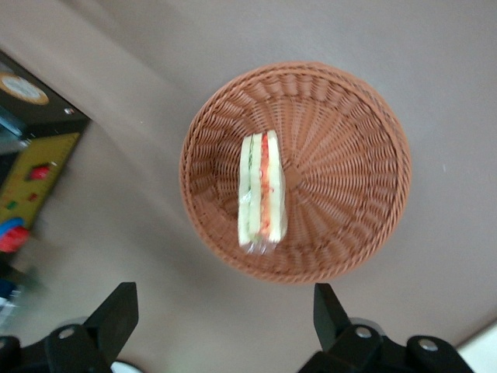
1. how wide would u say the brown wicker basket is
28.8 centimeters
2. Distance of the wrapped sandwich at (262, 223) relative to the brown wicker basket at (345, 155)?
15.8 centimeters
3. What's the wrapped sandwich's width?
5.4 centimeters
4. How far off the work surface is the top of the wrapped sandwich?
12.6 centimeters
